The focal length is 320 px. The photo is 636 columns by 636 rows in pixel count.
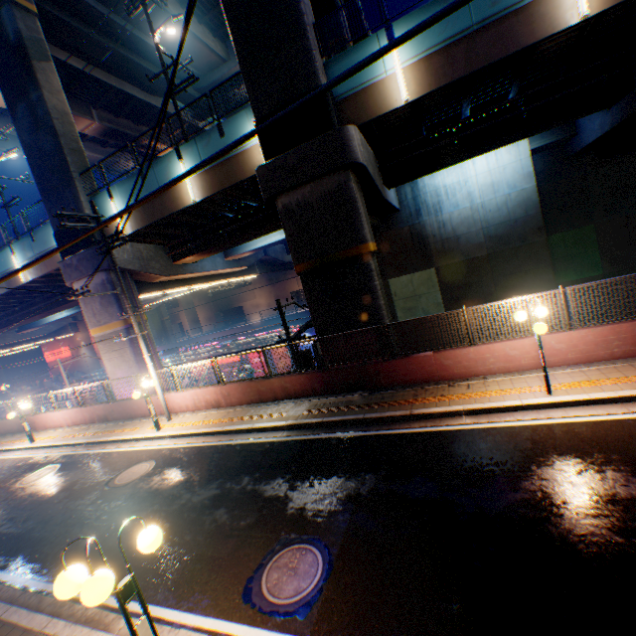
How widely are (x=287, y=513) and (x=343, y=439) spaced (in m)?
2.75

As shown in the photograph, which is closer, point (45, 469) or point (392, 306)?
point (45, 469)

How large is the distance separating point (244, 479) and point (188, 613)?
3.36 metres

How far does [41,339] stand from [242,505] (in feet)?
159

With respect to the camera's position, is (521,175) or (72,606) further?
(521,175)

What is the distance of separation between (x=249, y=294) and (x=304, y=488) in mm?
59032

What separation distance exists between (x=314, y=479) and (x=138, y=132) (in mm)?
38503

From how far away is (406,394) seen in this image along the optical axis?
404 inches

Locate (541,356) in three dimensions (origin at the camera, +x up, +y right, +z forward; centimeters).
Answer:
(-94, 546, 779)

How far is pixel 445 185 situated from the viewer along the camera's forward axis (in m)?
18.9

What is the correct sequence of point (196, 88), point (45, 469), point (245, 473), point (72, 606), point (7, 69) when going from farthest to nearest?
point (196, 88) > point (7, 69) > point (45, 469) > point (245, 473) > point (72, 606)

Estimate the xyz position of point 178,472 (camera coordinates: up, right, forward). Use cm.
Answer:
(-478, -432, 984)

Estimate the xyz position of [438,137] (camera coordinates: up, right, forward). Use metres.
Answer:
(7.91, 5.29, 13.94)

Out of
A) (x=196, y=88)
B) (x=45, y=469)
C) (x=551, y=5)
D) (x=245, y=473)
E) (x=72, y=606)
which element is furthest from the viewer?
(x=196, y=88)

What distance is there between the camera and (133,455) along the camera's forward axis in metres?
12.2

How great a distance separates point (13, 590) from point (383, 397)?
9.87 metres

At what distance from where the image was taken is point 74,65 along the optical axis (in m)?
23.9

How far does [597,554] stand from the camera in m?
4.27

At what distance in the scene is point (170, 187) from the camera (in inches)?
84.9

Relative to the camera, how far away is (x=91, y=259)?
17.2m

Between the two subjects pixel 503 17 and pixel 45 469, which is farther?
pixel 45 469

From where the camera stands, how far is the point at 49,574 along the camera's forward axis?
22.7 feet

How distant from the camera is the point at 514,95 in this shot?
41.0 feet
